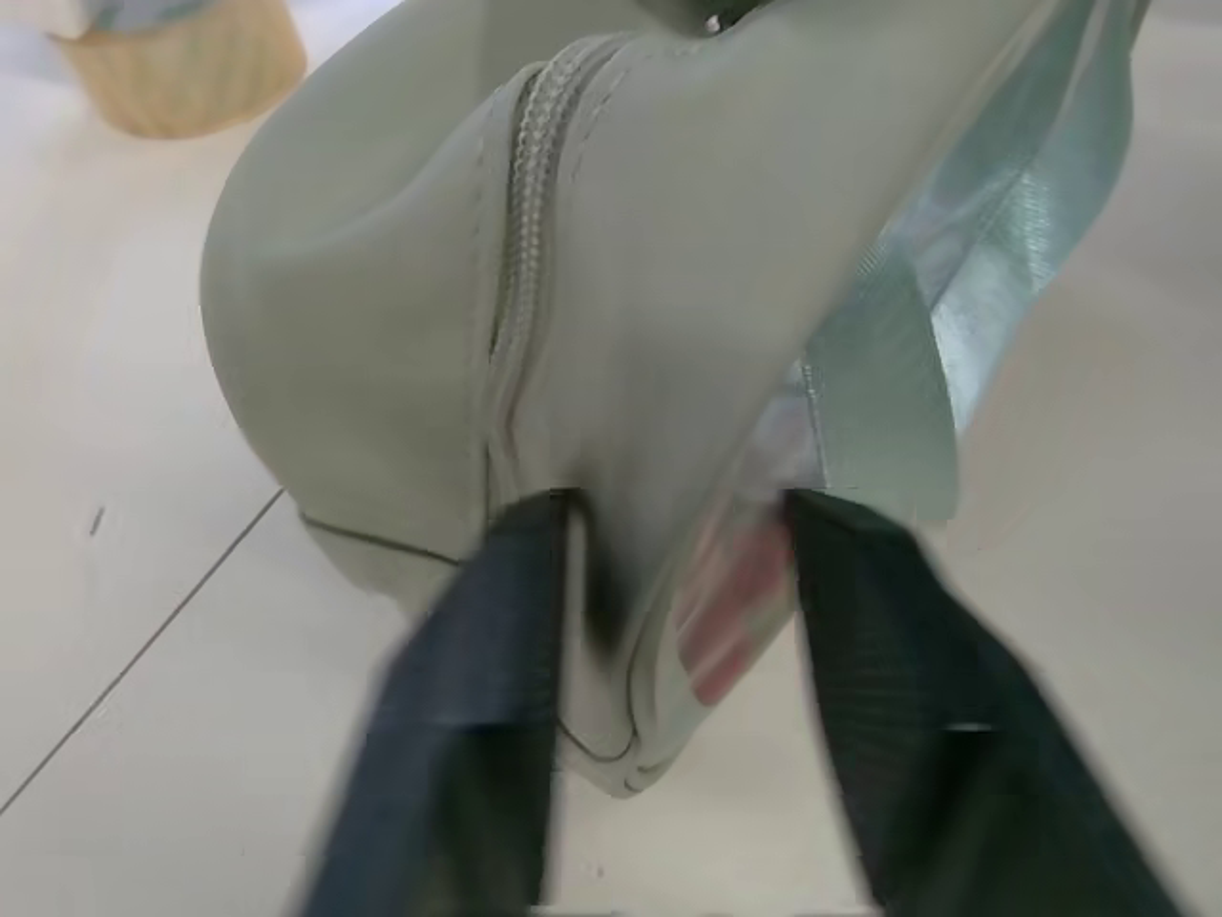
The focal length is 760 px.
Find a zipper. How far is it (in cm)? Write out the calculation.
Position in the image: (554, 94)
Opposite edges: (488, 431), (581, 41)
Apparent span = sqrt((581 - 488)^2 + (431 - 41)^2) = 401 px
Actual span: about 5.4 cm
Distance = focal length * actual span / apparent span = 760 * 5.4 / 401 = 10.2 cm
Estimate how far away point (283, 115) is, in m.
0.135
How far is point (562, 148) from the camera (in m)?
0.095
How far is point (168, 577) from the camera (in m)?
0.232
